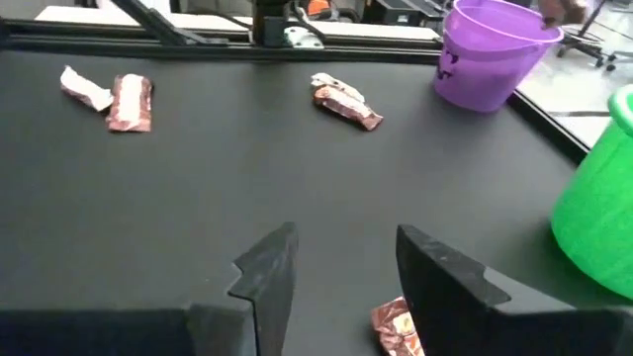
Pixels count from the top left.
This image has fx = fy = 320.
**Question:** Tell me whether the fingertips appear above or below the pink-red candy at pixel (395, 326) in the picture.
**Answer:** Above

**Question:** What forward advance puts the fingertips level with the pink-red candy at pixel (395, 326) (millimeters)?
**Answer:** Roughly 71 millimeters

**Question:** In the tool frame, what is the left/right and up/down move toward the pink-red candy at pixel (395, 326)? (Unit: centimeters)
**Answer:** Right 4.0 centimeters, then down 11.2 centimeters

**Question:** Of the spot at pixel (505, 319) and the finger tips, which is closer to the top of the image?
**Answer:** The finger tips

